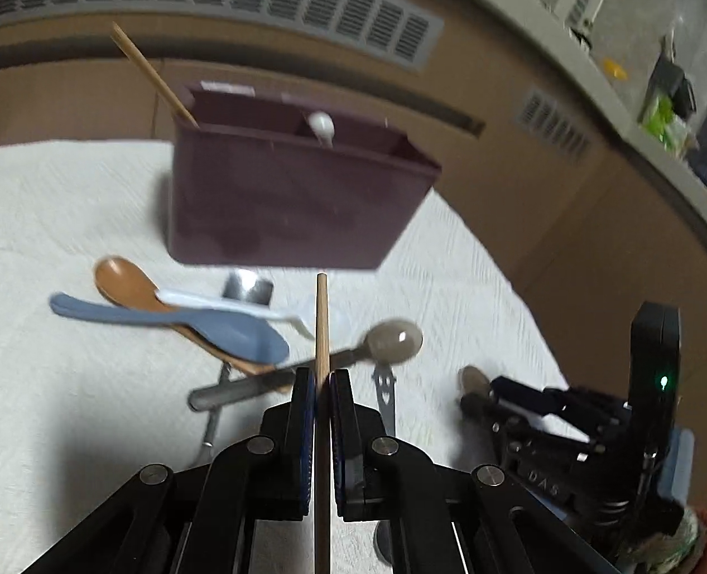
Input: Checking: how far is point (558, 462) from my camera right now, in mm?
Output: 154
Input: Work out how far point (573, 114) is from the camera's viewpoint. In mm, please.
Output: 477
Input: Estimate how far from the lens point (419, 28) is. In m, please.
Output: 0.303
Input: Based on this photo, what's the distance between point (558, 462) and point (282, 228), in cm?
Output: 22.4
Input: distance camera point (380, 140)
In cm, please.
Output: 26.3
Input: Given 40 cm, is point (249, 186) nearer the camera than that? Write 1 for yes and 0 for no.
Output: 1
